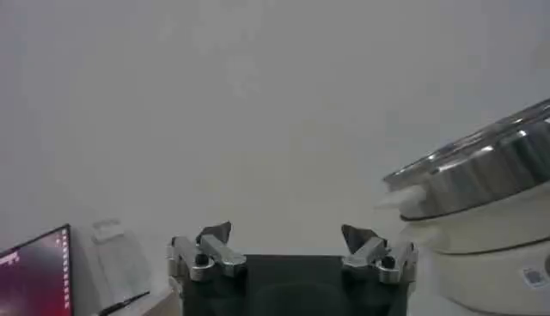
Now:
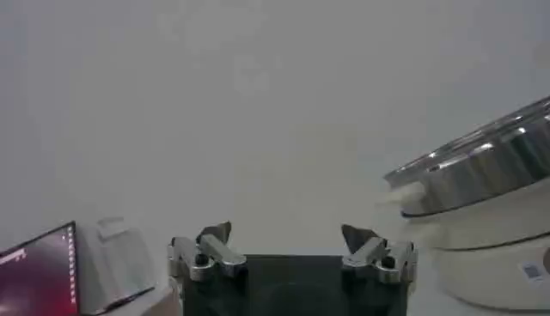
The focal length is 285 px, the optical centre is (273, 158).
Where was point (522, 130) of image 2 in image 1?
[523, 133]
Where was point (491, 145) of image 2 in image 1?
[492, 148]
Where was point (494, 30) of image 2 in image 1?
[492, 33]
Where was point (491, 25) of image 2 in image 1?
[490, 28]
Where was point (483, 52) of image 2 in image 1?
[481, 55]
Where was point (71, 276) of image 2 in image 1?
[65, 280]
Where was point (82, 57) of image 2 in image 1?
[78, 57]
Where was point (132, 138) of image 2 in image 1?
[129, 140]
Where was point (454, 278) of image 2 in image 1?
[454, 283]
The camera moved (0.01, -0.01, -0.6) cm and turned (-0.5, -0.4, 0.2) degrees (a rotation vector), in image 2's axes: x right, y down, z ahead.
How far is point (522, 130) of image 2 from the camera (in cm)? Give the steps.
Match in image 1: (523, 133)
Lens distortion: small
Corrected for the turn = (523, 133) rotated by (0.5, 0.4, -0.2) degrees = (527, 129)
Parallax in x = 527 − 522 = 5 px, too small to triangulate
Depth ≈ 32.1 cm
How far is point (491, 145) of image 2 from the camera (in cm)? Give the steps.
Match in image 1: (492, 148)
Lens distortion: small
Corrected for the turn = (492, 148) rotated by (0.5, 0.4, -0.2) degrees = (495, 145)
Parallax in x = 495 − 491 = 4 px, too small to triangulate
Depth ≈ 33.6 cm
